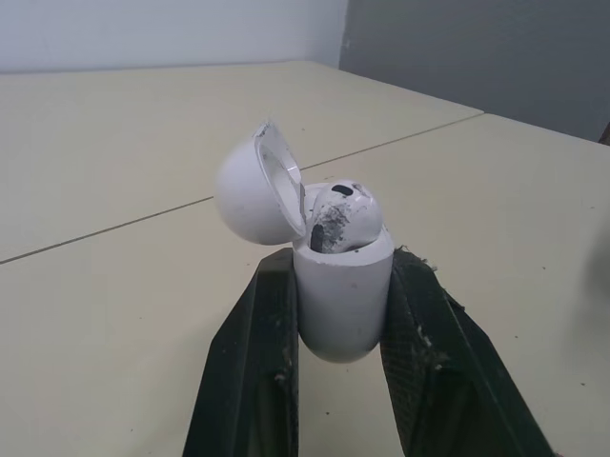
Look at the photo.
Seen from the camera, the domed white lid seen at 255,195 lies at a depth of sixty-six millimetres.
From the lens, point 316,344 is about seventy-nine millimetres away.
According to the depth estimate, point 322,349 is seventy-nine millimetres from the camera.
